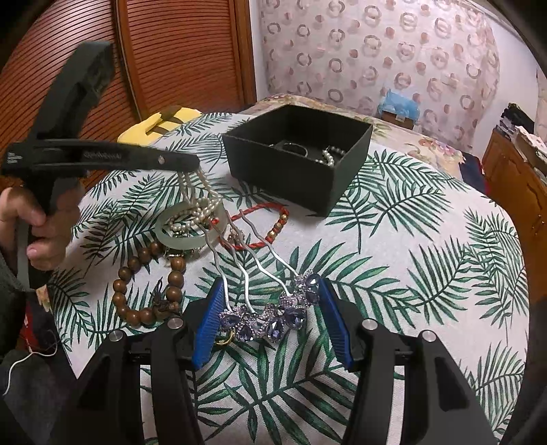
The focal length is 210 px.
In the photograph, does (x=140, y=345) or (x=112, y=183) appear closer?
(x=140, y=345)

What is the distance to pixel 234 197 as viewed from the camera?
0.223m

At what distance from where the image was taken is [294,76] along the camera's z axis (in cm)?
171.2

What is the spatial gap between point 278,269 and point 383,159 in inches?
8.82

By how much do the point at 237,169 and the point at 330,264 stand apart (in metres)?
0.145

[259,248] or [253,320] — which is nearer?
[253,320]

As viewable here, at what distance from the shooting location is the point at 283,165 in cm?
18.2

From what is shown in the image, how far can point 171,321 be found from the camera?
0.240 ft

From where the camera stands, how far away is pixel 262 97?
2050mm

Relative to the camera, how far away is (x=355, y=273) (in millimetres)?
156

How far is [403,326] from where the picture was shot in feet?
0.402

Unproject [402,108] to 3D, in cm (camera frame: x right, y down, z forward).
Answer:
(113.6, -106.9, 133.9)

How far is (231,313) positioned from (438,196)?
10.70 inches

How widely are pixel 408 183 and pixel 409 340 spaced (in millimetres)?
224

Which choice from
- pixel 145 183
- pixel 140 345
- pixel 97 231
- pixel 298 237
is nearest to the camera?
pixel 140 345

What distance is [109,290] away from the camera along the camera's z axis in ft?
0.505

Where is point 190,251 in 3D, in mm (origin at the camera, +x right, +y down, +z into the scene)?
(-70, 17, 171)
